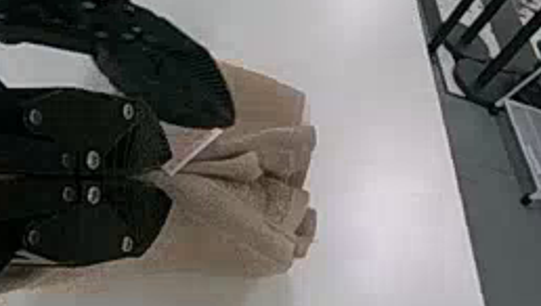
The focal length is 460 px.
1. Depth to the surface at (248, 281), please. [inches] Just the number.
14.4
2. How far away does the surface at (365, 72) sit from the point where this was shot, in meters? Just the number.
0.574
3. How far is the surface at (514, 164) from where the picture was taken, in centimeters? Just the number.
193.3
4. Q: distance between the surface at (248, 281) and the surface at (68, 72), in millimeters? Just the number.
249
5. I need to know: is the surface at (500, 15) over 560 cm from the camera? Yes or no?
no
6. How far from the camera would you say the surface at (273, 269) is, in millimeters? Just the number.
367
